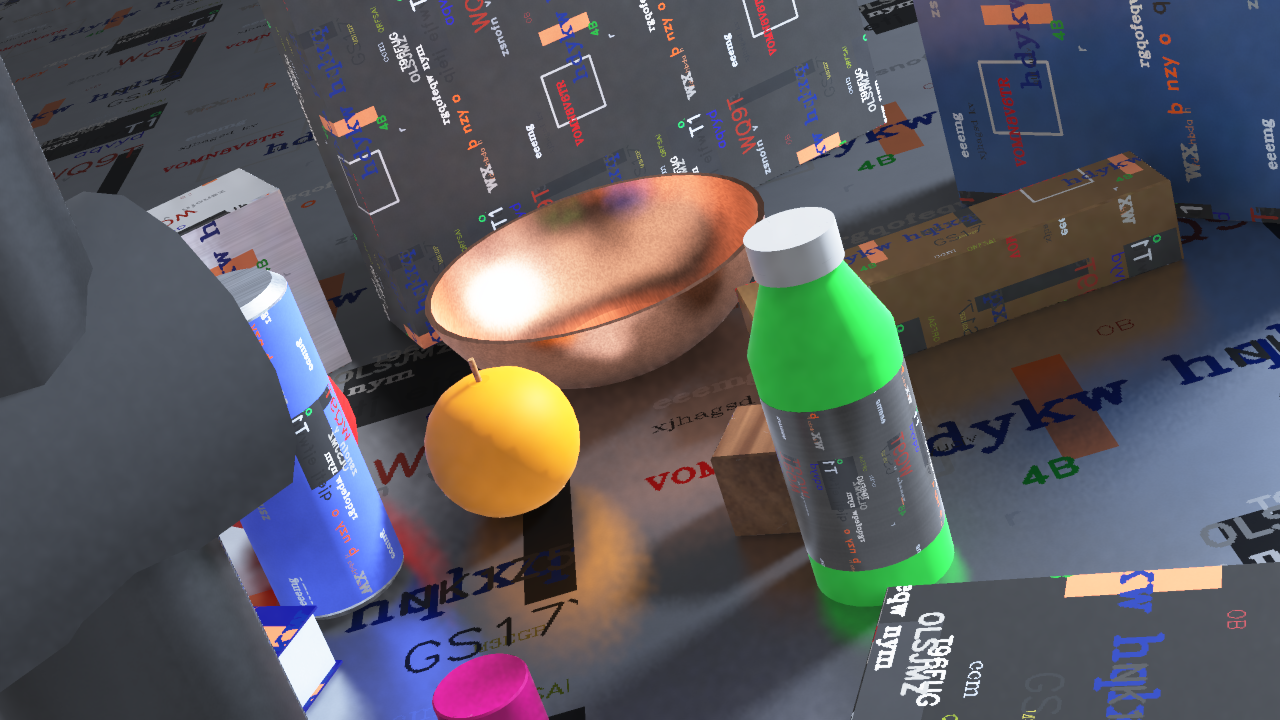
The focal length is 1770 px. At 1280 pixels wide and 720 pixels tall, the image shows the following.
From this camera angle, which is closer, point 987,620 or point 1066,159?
point 987,620

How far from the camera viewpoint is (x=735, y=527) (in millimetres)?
660

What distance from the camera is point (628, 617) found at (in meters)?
0.638

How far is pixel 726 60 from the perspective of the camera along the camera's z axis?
925 millimetres

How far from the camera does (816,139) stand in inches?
37.94

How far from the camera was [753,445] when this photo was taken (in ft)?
2.117

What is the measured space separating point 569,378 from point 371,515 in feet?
0.389

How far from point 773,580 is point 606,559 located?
0.075m

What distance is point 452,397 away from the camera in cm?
70.7

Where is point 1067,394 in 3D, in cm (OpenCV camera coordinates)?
(16.4, 1.3, 68.1)

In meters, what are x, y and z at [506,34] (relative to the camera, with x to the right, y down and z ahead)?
(-0.065, -0.159, 0.868)

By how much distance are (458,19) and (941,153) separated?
0.259m

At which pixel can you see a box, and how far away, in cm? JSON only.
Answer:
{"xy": [1017, 252], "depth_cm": 73.2}

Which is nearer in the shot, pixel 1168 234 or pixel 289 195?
pixel 1168 234

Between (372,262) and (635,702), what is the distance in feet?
1.263

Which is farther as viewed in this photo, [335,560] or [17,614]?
[335,560]

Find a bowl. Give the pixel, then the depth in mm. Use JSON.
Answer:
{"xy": [601, 279], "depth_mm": 879}

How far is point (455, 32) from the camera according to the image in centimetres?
85.6

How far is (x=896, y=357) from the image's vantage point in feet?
1.877
